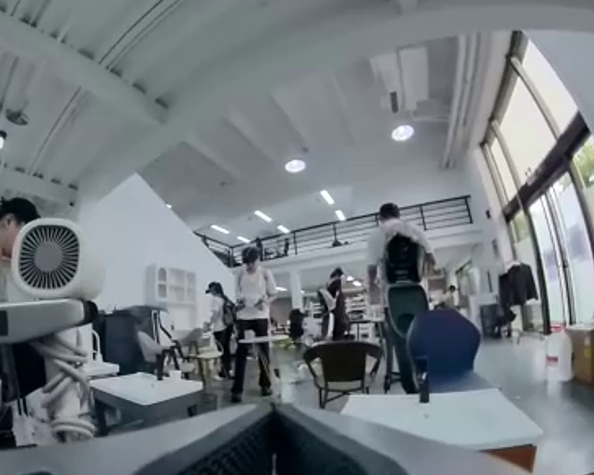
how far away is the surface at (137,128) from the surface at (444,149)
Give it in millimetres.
7671 mm.
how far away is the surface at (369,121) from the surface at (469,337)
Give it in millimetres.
6865 mm.
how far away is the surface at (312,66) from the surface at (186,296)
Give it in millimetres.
4367 mm.
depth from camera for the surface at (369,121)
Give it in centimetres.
680.0 cm.
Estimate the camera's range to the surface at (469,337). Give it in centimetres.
123.7 cm.
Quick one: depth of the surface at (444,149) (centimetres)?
674.6 cm.
